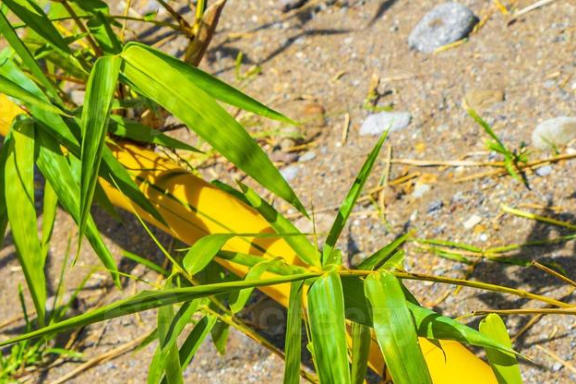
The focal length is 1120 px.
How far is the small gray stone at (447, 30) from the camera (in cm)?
211.7
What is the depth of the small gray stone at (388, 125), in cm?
199.9
